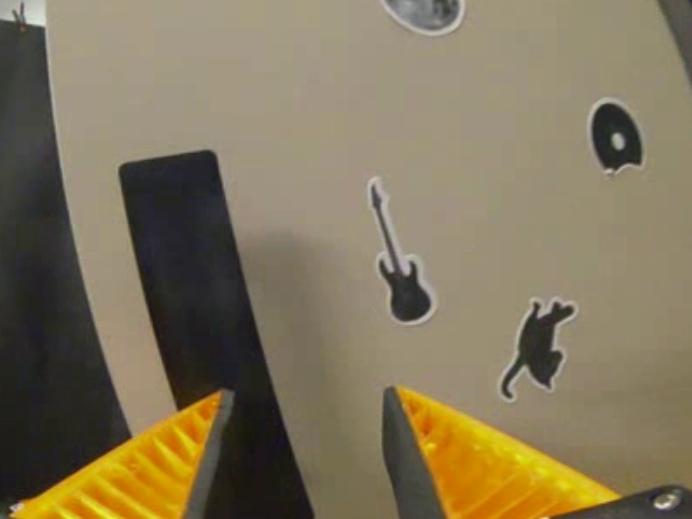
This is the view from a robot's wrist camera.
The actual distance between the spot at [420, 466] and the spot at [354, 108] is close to 11 cm.
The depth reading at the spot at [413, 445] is 12 cm.
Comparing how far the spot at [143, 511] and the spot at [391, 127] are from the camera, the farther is the spot at [391, 127].
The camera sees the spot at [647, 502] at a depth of 7 cm.
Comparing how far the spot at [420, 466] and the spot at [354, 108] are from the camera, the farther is the spot at [354, 108].
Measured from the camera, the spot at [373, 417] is 16 cm away.
